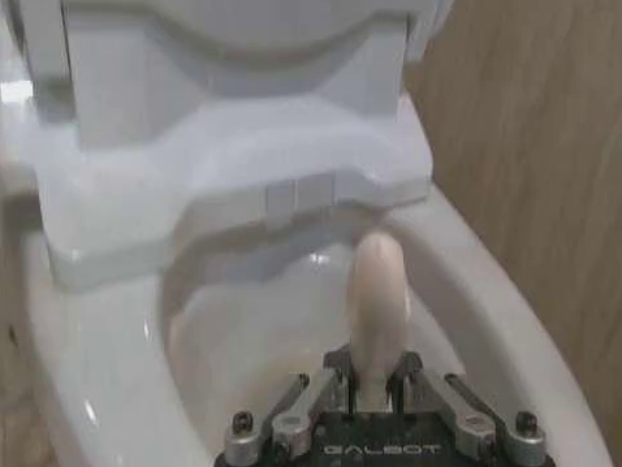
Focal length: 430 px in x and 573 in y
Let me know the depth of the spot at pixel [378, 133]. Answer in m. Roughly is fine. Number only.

0.47

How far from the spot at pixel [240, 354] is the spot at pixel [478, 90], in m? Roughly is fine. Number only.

0.57

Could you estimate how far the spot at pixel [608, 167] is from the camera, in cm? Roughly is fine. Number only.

58

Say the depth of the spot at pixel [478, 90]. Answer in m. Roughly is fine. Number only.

0.76

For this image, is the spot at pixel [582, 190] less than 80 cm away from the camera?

yes

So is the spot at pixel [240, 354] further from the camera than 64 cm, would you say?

no

